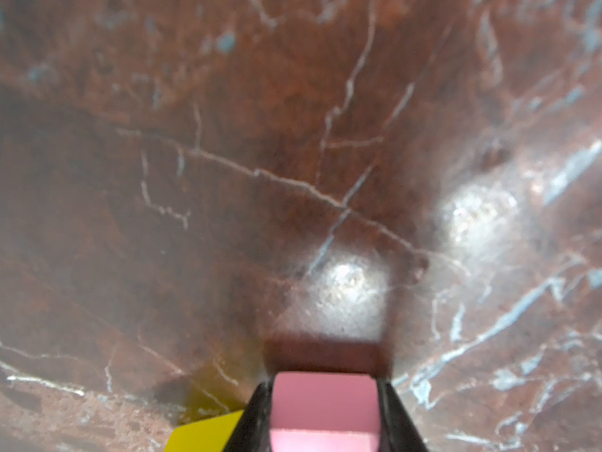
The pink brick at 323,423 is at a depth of 3.3in.
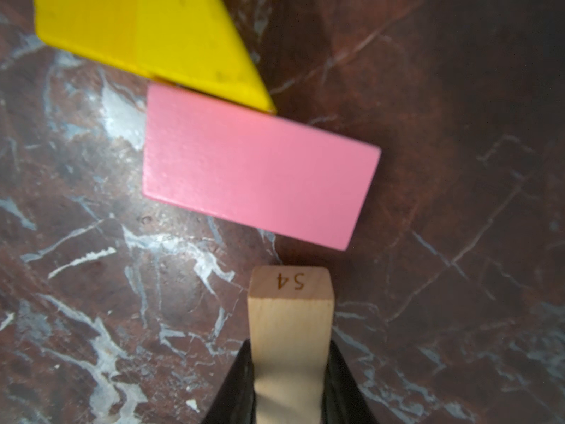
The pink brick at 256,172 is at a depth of 2.6in.
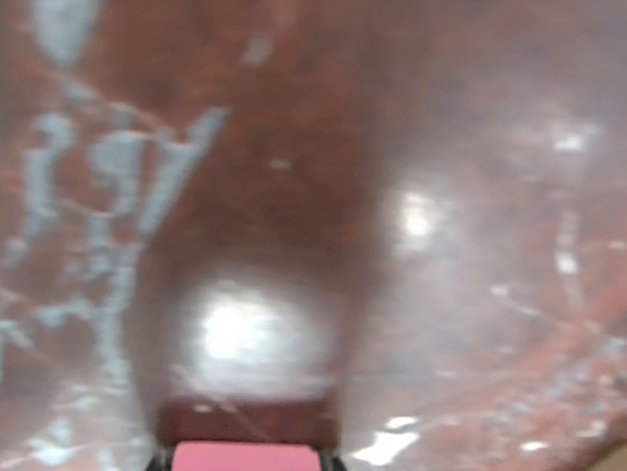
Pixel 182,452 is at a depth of 3.5in.
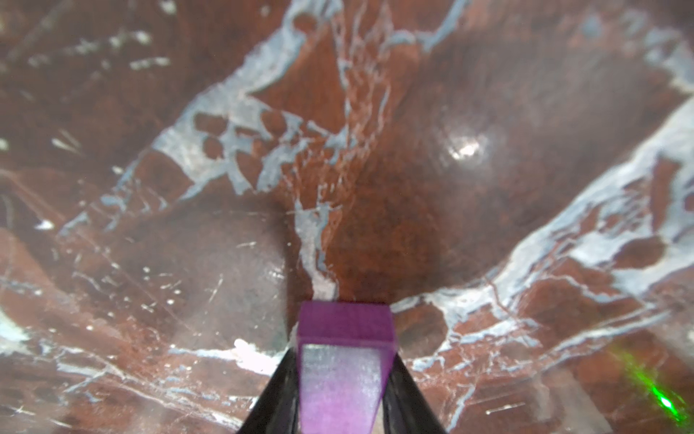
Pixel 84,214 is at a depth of 2.6in.
